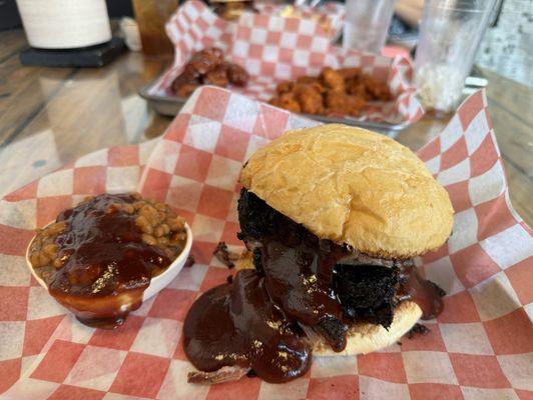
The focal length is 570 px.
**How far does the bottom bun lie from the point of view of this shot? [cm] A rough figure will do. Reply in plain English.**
Looks like 29cm.

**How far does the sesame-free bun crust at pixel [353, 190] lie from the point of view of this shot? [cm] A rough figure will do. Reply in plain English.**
28cm.

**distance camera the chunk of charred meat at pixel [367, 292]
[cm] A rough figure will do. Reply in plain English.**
Maybe 28cm.

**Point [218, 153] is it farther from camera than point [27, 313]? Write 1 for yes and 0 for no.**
1

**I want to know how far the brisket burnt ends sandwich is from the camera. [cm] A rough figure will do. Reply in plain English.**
I'd estimate 28cm.

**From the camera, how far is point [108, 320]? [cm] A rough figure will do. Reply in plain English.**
30cm from the camera.

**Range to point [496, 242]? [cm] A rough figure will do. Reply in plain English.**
32cm.

